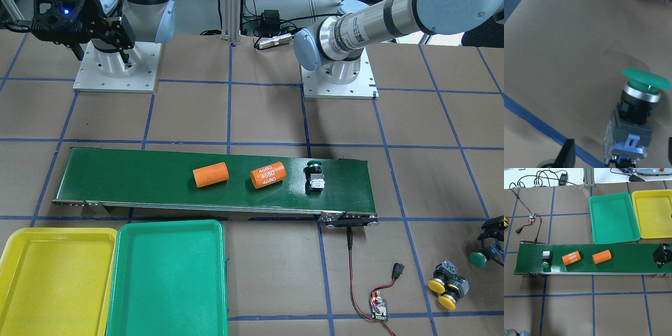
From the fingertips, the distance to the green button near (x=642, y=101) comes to 6 centimeters.
